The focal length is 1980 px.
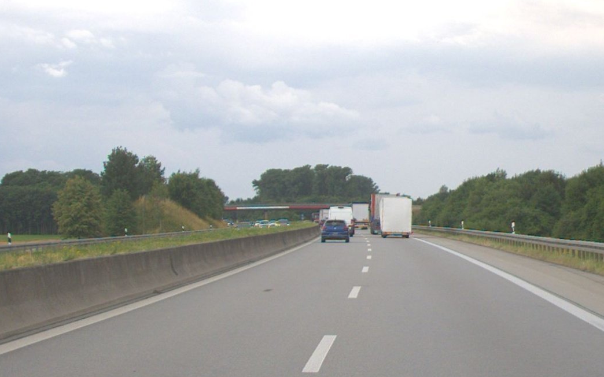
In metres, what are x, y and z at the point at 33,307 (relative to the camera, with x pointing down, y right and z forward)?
(1.54, -3.47, 25.80)

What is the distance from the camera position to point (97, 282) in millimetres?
31286

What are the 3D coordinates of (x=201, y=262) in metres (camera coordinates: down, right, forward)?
(1.72, -2.36, 46.45)

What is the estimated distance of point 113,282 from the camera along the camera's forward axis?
32835 millimetres

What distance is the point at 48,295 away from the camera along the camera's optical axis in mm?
27148

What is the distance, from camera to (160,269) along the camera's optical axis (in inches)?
1544

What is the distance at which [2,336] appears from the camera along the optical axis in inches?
915

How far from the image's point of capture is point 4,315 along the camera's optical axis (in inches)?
948

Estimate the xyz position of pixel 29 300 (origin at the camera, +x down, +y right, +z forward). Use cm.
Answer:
(145, -353, 2583)

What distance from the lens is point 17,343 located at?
22869mm

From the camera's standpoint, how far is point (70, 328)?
25861mm

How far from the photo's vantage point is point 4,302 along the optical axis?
24309mm
